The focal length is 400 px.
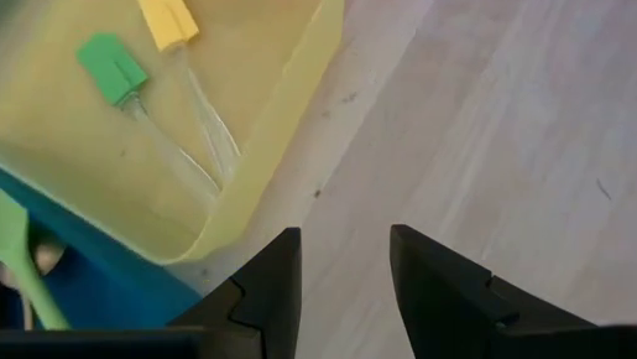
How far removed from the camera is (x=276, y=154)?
242mm

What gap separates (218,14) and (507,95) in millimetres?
200

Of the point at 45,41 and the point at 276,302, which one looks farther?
the point at 45,41

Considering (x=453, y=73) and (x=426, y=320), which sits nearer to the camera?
(x=426, y=320)

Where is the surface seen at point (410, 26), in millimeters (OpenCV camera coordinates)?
(58, -97, 254)

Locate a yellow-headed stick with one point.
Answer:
(167, 14)

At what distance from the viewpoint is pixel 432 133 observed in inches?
9.40

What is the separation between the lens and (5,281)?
0.242m

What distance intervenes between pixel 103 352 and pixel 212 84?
0.254 metres

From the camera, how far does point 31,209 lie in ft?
0.653

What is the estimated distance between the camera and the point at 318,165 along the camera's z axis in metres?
0.247

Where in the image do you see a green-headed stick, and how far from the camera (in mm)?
(111, 69), 276 mm

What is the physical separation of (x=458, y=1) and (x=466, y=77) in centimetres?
5.2

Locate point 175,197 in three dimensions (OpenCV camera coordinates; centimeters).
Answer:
(-9.4, 1.2, 25.9)

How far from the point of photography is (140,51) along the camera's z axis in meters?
0.285

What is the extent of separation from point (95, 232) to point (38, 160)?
0.103m

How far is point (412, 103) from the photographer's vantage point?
0.801 ft

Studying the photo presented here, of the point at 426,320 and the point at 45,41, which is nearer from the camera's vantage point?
the point at 426,320

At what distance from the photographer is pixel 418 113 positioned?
24.2 centimetres
